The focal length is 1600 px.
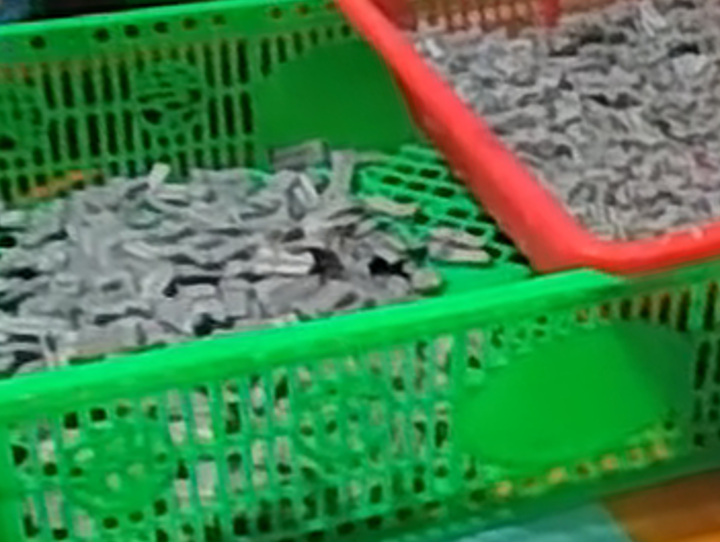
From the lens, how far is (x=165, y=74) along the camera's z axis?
0.75 metres

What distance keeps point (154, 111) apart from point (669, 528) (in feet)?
1.06

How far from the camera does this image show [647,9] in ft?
2.60

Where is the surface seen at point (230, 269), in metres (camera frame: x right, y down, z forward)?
(-0.050, -0.001, 0.637)

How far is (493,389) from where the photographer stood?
1.829 feet

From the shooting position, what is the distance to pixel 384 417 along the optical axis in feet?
1.88

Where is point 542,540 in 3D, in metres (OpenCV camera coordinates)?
(0.064, 0.095, 0.566)

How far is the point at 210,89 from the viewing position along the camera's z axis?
75.7 centimetres

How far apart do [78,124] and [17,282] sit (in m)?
0.10

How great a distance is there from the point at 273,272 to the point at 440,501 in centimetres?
12.4

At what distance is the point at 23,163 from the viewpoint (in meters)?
0.74

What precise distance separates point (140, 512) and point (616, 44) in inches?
14.42

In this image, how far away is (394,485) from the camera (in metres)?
0.56

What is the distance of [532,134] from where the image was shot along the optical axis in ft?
2.35

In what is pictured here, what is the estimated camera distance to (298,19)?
29.22 inches

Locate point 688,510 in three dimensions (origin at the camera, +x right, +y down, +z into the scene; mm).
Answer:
(120, 88, 580)

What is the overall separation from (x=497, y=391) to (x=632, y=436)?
2.53 inches
